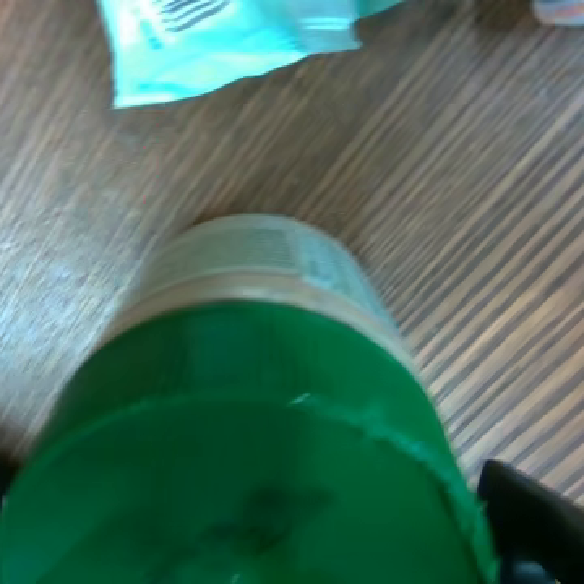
Reading the picture as a north-up map, is the pale blue-green wipes packet seen at (190, 46) further south than the green lid seen at (240, 463)?
1. yes
2. no

2. no

Suppose a camera move to centre the pale blue-green wipes packet seen at (190, 46) is too small. Which side of centre will the pale blue-green wipes packet seen at (190, 46) still be on, right or left?
1. left
2. right

1. left

